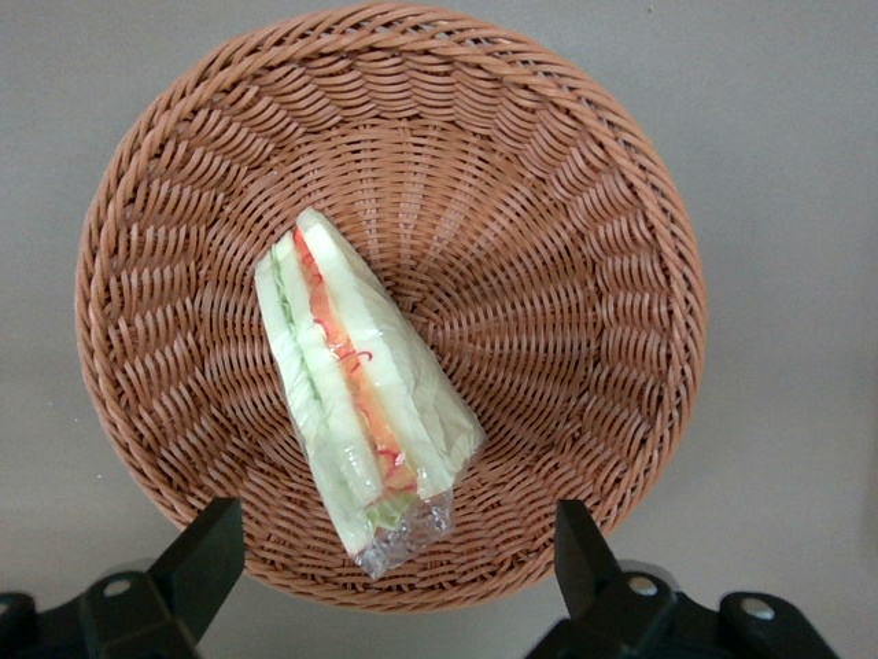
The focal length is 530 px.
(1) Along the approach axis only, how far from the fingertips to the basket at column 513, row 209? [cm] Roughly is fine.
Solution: 12 centimetres
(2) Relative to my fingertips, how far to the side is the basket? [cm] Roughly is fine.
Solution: 5 centimetres right
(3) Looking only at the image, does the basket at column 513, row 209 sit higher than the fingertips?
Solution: yes
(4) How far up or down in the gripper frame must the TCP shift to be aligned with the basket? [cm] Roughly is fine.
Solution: 10 centimetres up
